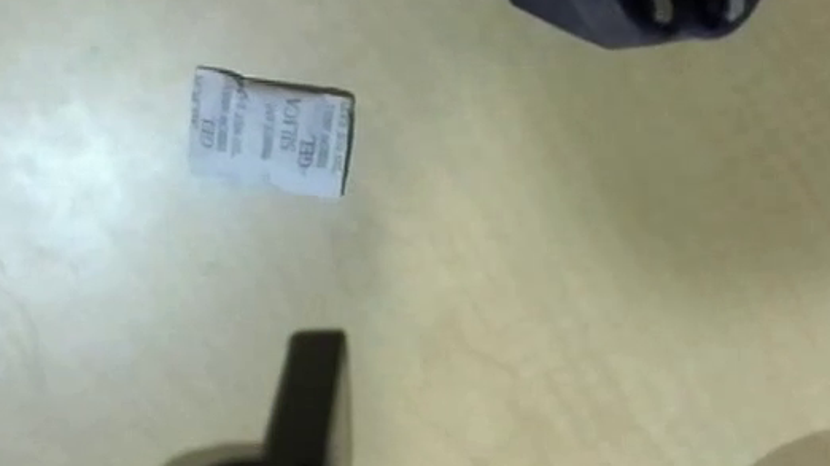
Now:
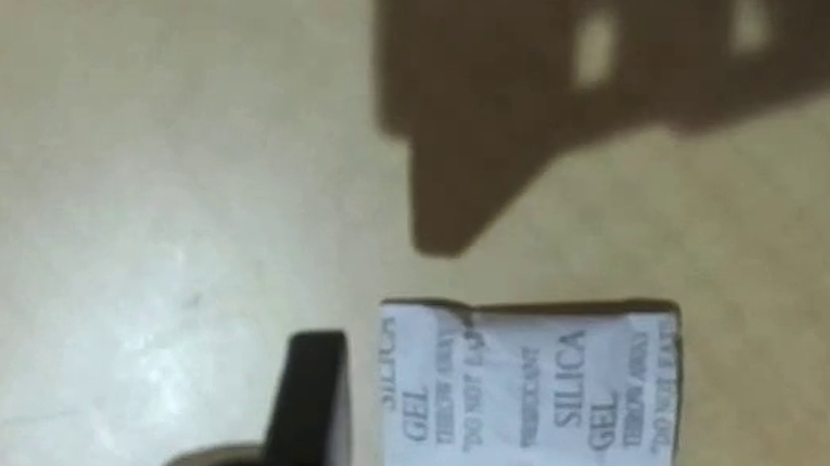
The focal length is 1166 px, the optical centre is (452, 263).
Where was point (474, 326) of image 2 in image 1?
[243, 87]
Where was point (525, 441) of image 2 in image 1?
[264, 155]
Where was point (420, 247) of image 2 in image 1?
[222, 37]
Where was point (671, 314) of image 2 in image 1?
[349, 98]
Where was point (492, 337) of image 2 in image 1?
[252, 94]
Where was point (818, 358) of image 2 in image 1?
[423, 136]
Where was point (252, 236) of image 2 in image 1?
[130, 17]
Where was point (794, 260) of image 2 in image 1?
[415, 80]
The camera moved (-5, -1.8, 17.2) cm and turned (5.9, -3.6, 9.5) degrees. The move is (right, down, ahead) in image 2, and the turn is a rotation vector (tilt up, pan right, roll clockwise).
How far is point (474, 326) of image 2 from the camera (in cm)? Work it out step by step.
Same point in image 1: (243, 87)
Lens distortion: small
Without the rotation = (243, 87) rotated by (-5.9, 3.6, -9.5) degrees = (303, 239)
Shift in x = 303 - 474 = -171 px
Pixels from centre = 303 - 452 = -149 px
Depth = (focal length × move right - pixels from centre × move ahead) / shift = (1166 × (-5) - (-149) × 17.2) / (-171) = (-5830 - (-2562.8)) / (-171) = -3267.2 / (-171) = 19.1 cm
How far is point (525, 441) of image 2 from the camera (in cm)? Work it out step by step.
Same point in image 1: (264, 155)
Lens distortion: small
Without the rotation = (264, 155) rotated by (-5.9, 3.6, -9.5) degrees = (334, 301)
Shift in x = 334 - 525 = -191 px
Pixels from centre = 334 - 452 = -118 px
Depth = (focal length × move right - pixels from centre × move ahead) / shift = (1166 × (-5) - (-118) × 17.2) / (-191) = (-5830 - (-2029.6)) / (-191) = -3800.4 / (-191) = 19.9 cm
